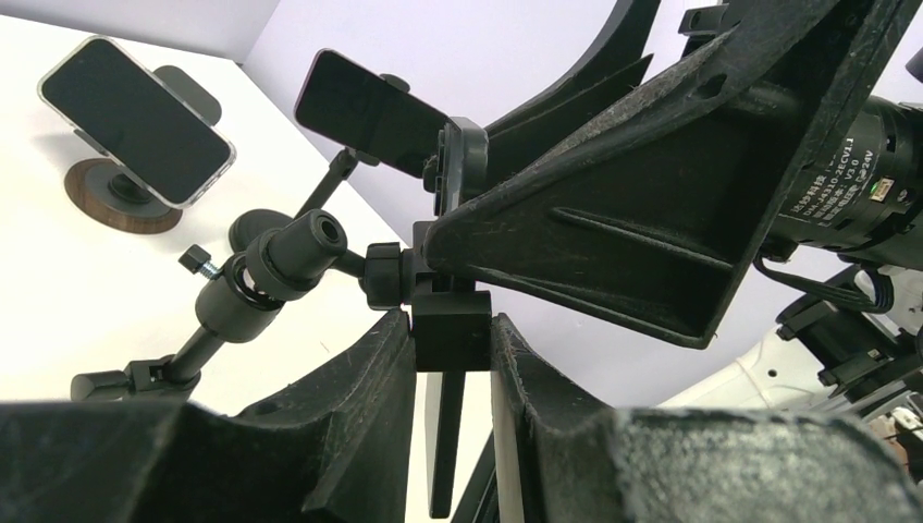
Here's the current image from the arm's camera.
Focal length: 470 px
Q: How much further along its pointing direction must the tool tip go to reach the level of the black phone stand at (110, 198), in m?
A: 0.225
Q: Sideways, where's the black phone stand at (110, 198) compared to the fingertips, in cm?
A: 31.8 left
